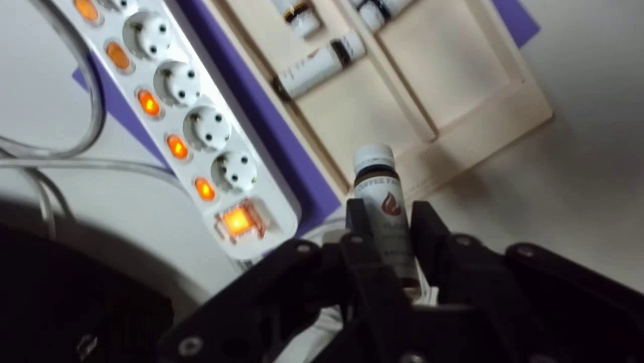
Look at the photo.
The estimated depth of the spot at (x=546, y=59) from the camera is 31.6 centimetres.
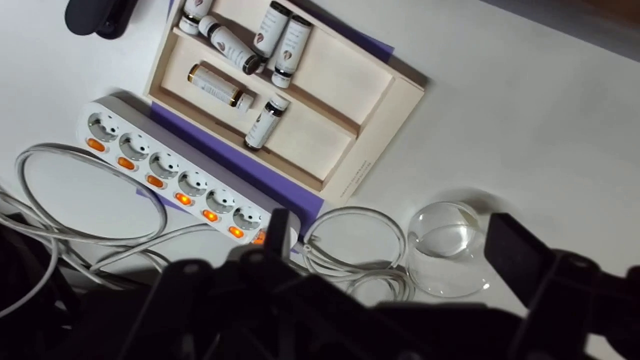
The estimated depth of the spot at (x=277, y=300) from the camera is 9.5 centimetres.
